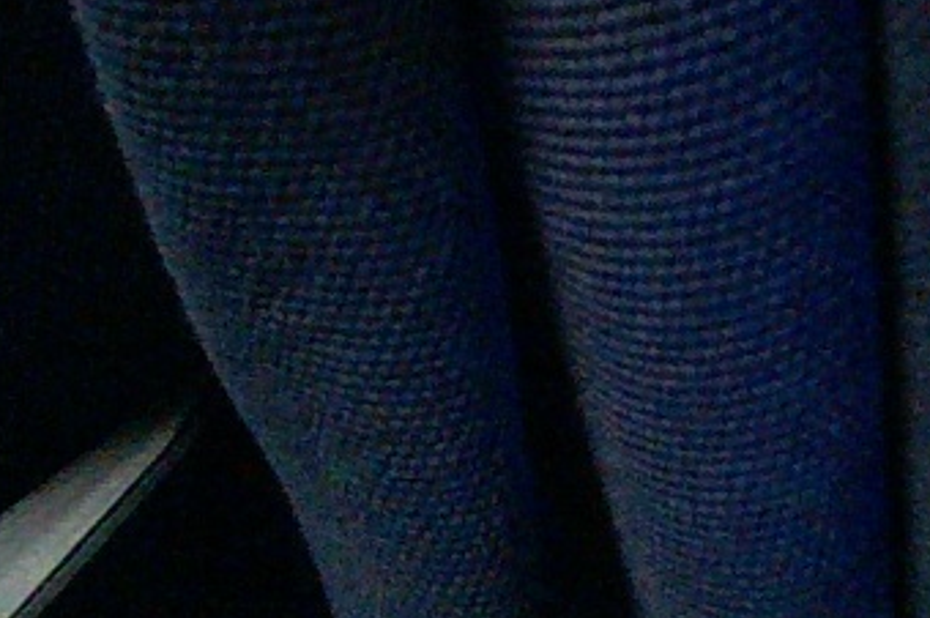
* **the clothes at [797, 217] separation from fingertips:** 2 in
